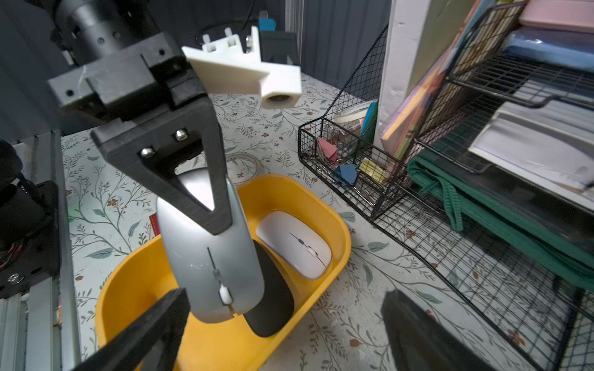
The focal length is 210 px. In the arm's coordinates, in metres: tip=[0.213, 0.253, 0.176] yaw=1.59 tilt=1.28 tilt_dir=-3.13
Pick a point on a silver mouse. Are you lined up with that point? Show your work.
Silver mouse: pixel (215, 266)
Spot straight below the gripper: (287, 365)
Error right in the image ≈ -0.048 m
Error up in the image ≈ 0.029 m
Image right, in the arm's axes = (cos(yaw), sin(yaw)) = (cos(1.59), sin(1.59)) = (-0.019, 1.000)
Image up, in the arm's axes = (-sin(yaw), cos(yaw)) = (-1.000, -0.019)
Move = error right × image right + error up × image up = -0.048 × (-0.019, 1.000) + 0.029 × (-1.000, -0.019) = (-0.028, -0.049) m
Target = tip + move = (0.213, 0.253) + (-0.028, -0.049) = (0.185, 0.204) m
Length of the move = √((-0.028)² + (-0.049)²) = 0.056 m
Lined up (within 0.02 m)? 0.056 ≥ 0.02, so no
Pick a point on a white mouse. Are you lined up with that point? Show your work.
White mouse: pixel (281, 231)
Spot straight below the gripper: (287, 365)
Error right in the image ≈ -0.010 m
Error up in the image ≈ 0.128 m
Image right, in the arm's axes = (cos(yaw), sin(yaw)) = (cos(1.59), sin(1.59)) = (-0.019, 1.000)
Image up, in the arm's axes = (-sin(yaw), cos(yaw)) = (-1.000, -0.019)
Move = error right × image right + error up × image up = -0.010 × (-0.019, 1.000) + 0.128 × (-1.000, -0.019) = (-0.128, -0.012) m
Target = tip + move = (0.213, 0.253) + (-0.128, -0.012) = (0.085, 0.241) m
Length of the move = √((-0.128)² + (-0.012)²) = 0.129 m
Lined up (within 0.02 m)? 0.129 ≥ 0.02, so no
